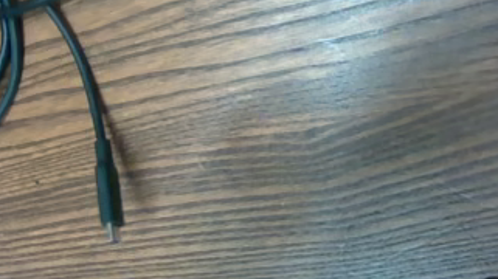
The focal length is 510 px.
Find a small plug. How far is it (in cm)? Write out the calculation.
Position in the image: (107, 180)
Edge pixels: (103, 138), (114, 241)
Apparent size = √((114 - 103)² + (241 - 138)²) = 104 px
Physical size ≈ 4.5 cm
Depth = focal length × physical size / apparent size = 510 × 4.5 / 104 = 22.1 cm
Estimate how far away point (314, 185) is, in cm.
18.6
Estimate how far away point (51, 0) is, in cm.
20.7
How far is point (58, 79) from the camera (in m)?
0.216
